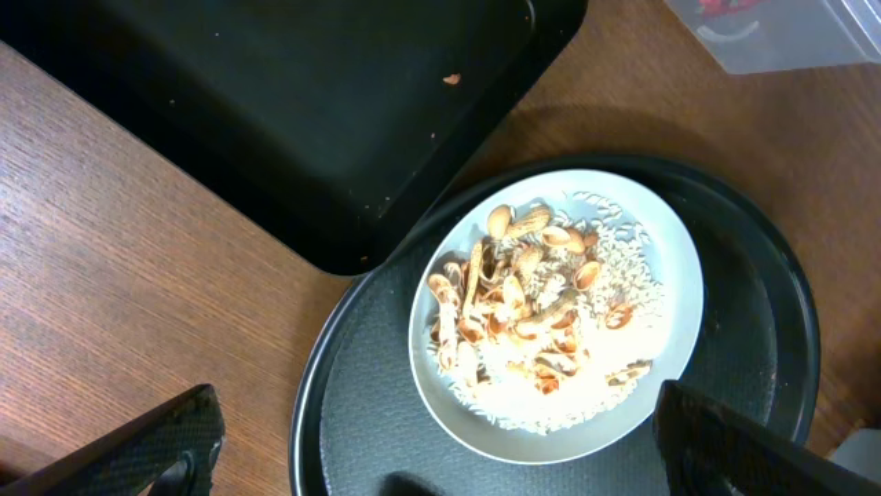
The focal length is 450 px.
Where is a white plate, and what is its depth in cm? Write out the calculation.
Position in the image: (567, 190)
Endpoints: (460, 440), (650, 192)
Span in the image = sqrt((650 - 460)**2 + (440 - 192)**2) = 312 px
Physical span ~ 19.0 cm
Depth = focal length * physical span / span in the image = 450 * 19.0 / 312 = 27.4 cm
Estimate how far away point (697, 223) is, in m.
0.290
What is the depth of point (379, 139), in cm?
24.0
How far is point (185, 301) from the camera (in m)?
0.243
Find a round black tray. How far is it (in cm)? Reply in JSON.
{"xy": [372, 447], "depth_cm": 28.2}
